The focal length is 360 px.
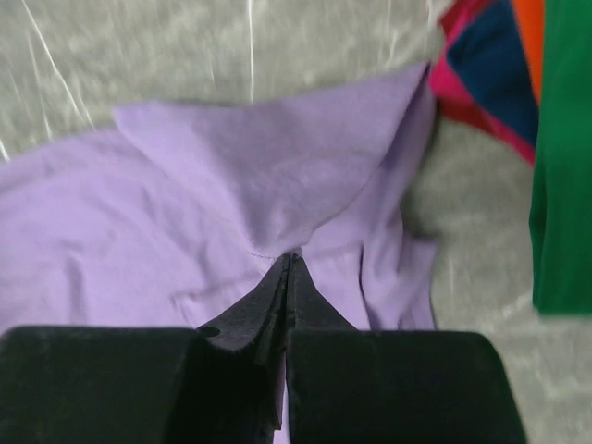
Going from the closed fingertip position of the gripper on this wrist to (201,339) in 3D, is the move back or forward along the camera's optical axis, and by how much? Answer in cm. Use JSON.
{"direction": "back", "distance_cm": 11.2}

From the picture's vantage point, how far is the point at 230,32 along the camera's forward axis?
0.255 metres

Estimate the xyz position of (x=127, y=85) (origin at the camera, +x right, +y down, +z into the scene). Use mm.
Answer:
(-140, -107, 287)

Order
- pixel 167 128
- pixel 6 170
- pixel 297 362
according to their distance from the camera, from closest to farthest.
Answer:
pixel 297 362 → pixel 167 128 → pixel 6 170

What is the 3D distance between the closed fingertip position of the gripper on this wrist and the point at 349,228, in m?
0.105

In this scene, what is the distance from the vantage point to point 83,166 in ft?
1.035

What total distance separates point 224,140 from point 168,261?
0.122 meters

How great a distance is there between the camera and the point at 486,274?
24.5cm

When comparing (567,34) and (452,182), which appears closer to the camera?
(567,34)

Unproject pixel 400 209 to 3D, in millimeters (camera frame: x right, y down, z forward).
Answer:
(67, -7, 251)

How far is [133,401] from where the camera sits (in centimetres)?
3.0

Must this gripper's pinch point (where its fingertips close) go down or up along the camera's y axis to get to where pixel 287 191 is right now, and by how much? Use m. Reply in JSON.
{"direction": "up", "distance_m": 0.038}

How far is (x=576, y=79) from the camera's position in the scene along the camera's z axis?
0.112 m

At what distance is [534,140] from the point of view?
181mm

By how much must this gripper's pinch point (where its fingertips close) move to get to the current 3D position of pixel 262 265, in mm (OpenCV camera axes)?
(-27, 17, 138)

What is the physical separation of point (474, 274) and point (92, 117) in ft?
1.057

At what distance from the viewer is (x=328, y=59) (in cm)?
24.2

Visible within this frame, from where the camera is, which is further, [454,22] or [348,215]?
[348,215]

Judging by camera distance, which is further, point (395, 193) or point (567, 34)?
point (395, 193)

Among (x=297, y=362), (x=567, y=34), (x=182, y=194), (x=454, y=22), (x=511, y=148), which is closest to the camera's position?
(x=297, y=362)

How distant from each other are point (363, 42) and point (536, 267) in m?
0.171

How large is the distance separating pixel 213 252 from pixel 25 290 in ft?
0.748

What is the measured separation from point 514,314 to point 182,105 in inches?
11.04

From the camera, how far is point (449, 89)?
0.197m

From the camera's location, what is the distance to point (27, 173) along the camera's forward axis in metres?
0.335

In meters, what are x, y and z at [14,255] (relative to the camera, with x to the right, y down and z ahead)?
(-0.292, 0.036, 0.363)

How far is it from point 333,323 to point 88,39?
0.320 m
